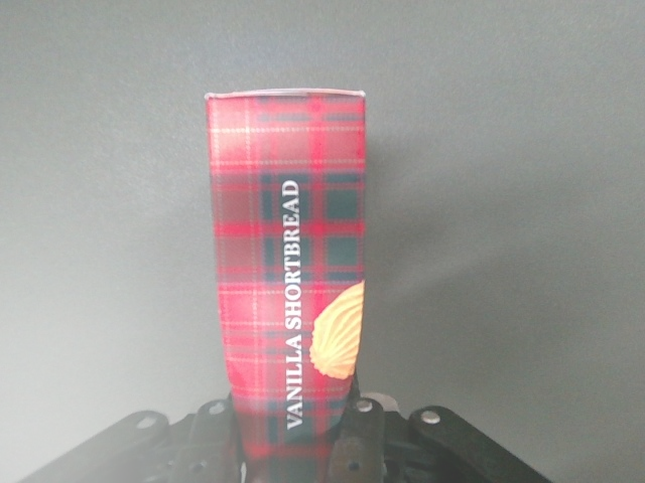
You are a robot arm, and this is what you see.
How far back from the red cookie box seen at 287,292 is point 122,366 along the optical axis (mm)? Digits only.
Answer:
110
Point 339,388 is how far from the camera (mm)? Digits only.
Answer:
113
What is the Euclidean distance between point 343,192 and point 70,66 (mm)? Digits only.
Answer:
174
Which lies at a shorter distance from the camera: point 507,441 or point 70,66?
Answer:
point 70,66
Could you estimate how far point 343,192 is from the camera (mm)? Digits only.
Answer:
101
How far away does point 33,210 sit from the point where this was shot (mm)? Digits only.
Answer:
202
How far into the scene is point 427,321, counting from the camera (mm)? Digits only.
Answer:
215
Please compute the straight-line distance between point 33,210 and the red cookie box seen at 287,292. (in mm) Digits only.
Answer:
173
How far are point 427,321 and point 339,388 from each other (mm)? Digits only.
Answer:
114
